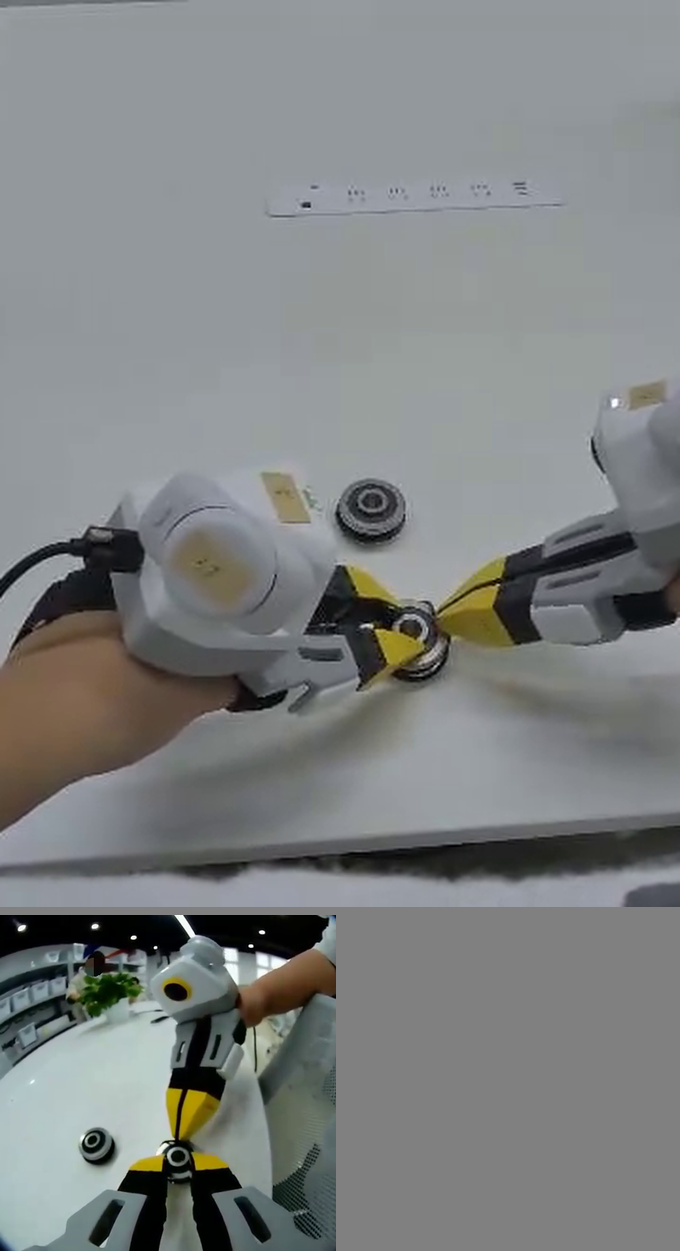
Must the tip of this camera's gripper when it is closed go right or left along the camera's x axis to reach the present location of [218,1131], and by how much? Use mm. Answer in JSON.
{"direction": "right", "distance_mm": 49}

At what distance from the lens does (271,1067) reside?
0.209 m

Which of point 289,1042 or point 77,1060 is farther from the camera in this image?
point 77,1060

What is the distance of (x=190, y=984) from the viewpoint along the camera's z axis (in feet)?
0.355

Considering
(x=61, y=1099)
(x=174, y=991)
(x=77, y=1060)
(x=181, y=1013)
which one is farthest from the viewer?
(x=77, y=1060)

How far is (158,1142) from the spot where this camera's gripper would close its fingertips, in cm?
4.7

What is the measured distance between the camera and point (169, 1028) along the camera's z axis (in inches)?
19.46

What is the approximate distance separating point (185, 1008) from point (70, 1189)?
0.760 ft

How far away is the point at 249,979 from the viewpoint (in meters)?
3.059

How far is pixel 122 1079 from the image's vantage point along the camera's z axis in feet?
0.860

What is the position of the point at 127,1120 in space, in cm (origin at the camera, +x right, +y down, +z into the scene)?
(-5.3, 4.8, 18.5)

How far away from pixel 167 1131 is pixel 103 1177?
0.296 feet

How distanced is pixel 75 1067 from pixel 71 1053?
0.523 feet

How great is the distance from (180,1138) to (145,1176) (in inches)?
2.25

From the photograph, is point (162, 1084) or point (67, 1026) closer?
point (162, 1084)

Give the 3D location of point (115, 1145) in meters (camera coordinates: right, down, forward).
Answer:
(-0.062, 0.072, 0.156)

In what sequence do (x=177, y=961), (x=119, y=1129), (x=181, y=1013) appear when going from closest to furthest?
(x=177, y=961) < (x=181, y=1013) < (x=119, y=1129)

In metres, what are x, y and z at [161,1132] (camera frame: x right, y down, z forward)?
(-0.008, 0.057, 0.166)

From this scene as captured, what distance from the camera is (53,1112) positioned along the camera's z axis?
20.7 cm

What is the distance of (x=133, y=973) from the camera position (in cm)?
303.5

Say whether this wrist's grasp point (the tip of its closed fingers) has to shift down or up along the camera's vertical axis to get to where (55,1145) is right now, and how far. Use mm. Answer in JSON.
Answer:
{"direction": "down", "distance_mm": 24}

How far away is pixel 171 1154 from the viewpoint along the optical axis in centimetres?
12.3

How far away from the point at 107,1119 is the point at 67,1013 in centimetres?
280.7

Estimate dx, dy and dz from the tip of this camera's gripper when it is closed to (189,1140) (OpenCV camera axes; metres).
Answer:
(0.015, 0.001, 0.040)

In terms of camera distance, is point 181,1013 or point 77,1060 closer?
point 181,1013

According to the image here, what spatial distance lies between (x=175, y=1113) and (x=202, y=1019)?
0.338 ft

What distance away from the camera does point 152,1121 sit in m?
0.181
